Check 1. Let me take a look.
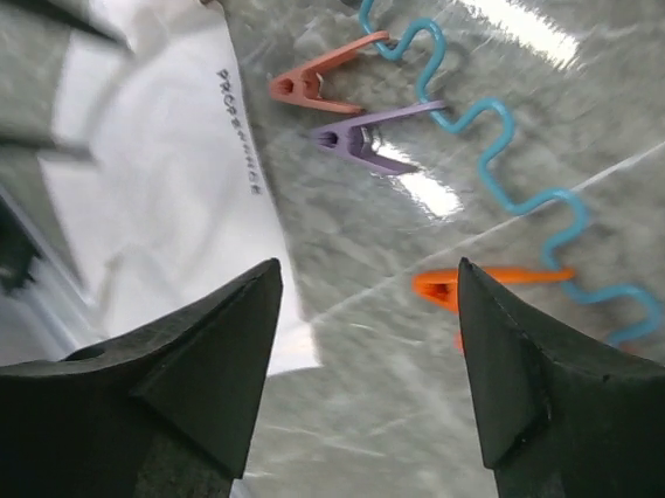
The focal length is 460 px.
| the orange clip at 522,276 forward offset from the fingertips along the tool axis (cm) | 3.2 |
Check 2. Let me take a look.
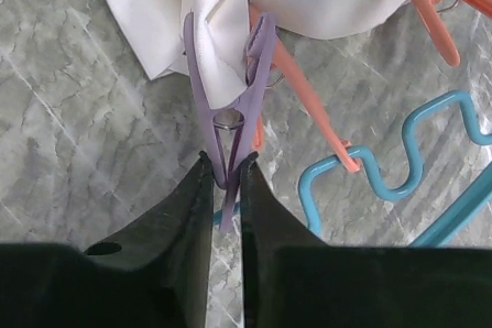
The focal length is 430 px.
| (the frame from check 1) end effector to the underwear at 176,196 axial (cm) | 13.5 |
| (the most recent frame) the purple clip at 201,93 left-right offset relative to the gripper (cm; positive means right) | -0.6 |
